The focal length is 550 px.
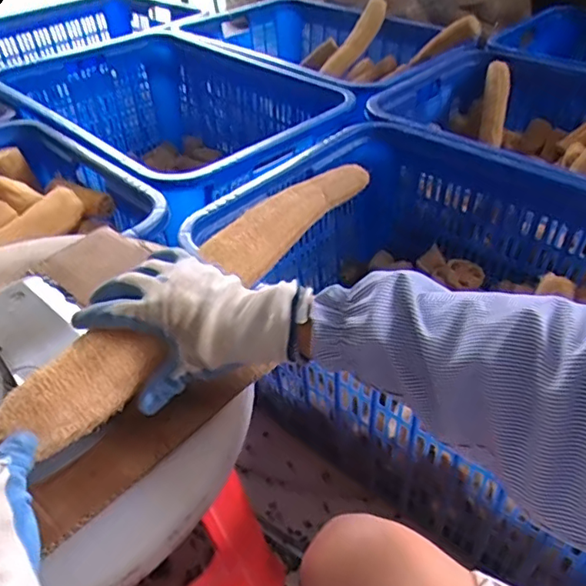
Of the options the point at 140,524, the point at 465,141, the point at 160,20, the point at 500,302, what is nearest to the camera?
the point at 500,302

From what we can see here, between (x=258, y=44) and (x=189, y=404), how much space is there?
6.631 ft

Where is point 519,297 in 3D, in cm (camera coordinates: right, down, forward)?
(15.5, 0.3, 37.5)

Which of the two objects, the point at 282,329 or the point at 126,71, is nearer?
the point at 282,329

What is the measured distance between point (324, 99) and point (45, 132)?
2.220 ft

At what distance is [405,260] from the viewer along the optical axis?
4.270 feet

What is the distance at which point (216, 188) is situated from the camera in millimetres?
1098

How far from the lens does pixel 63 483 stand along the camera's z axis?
43.2cm

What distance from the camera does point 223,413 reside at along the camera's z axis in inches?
19.24

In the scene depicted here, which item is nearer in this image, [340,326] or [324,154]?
[340,326]

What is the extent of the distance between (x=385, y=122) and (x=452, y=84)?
0.501 metres

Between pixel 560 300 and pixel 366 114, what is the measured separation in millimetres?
1013

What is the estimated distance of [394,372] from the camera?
0.397 metres

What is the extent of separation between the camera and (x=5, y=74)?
61.01 inches

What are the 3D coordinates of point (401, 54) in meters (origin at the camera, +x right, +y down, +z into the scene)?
(0.377, -0.830, 1.927)

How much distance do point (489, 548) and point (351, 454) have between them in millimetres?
248

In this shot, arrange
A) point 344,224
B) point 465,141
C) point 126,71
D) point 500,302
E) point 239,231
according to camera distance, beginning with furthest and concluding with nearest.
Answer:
point 126,71
point 344,224
point 465,141
point 239,231
point 500,302

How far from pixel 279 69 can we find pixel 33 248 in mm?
1017

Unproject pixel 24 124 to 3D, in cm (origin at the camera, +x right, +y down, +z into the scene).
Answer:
(-58.5, -36.7, 120.8)

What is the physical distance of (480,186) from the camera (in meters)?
1.103

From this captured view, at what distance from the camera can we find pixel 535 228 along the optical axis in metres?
1.117

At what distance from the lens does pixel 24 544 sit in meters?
0.340

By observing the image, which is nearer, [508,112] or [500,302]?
[500,302]
